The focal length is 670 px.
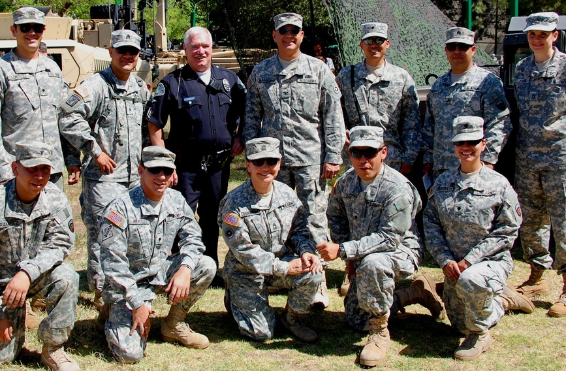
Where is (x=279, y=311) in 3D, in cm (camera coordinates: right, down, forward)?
(-3, 81, 433)

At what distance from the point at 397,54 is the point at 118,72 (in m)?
3.54

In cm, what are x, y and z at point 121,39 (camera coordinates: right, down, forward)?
(-100, -91, 415)

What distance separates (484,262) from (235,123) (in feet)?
6.26

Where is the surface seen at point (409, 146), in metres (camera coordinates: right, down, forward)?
(0.88, -0.27, 4.65)

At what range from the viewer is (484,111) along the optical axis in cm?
436

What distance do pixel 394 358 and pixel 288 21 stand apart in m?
2.16

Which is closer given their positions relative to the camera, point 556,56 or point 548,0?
point 556,56

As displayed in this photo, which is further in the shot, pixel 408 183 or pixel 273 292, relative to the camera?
pixel 273 292

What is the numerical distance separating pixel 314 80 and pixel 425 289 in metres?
1.53

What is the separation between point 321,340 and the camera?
392cm

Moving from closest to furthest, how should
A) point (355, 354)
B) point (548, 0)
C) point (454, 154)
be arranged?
point (355, 354) < point (454, 154) < point (548, 0)

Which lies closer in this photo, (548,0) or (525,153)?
(525,153)

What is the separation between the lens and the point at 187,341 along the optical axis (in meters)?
3.80

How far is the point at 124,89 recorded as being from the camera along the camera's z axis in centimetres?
432

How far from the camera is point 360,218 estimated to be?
3.97 metres

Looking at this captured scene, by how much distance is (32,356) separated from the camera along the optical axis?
11.9 ft

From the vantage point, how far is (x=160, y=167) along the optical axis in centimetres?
362

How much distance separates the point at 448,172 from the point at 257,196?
3.72 ft

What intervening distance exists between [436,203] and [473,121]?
523mm

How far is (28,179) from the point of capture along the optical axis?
11.1 ft

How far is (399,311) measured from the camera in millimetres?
4298

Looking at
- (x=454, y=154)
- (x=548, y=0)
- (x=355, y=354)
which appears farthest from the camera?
(x=548, y=0)
